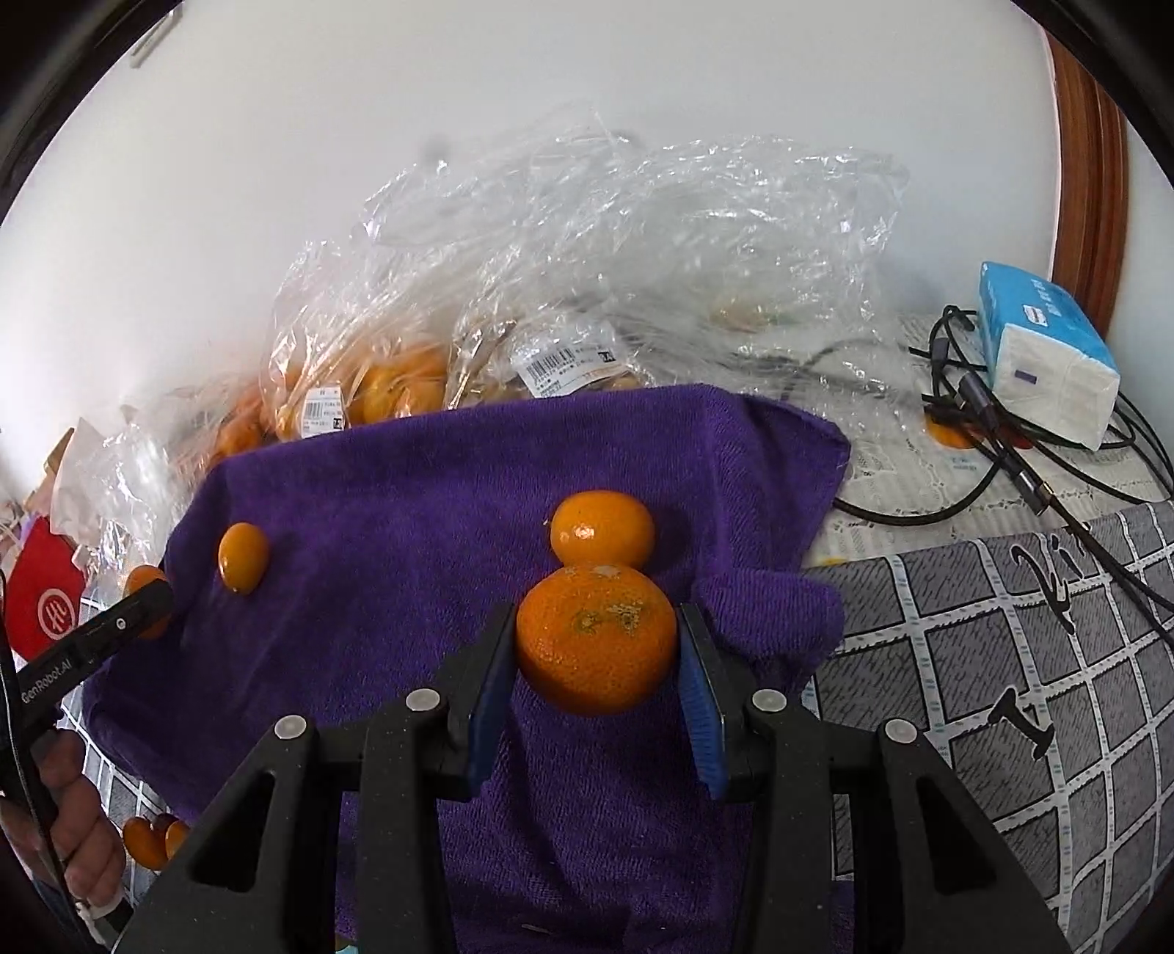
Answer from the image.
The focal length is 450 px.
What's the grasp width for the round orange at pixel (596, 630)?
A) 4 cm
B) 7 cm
A) 4 cm

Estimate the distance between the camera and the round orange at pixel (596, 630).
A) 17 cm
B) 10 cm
B) 10 cm

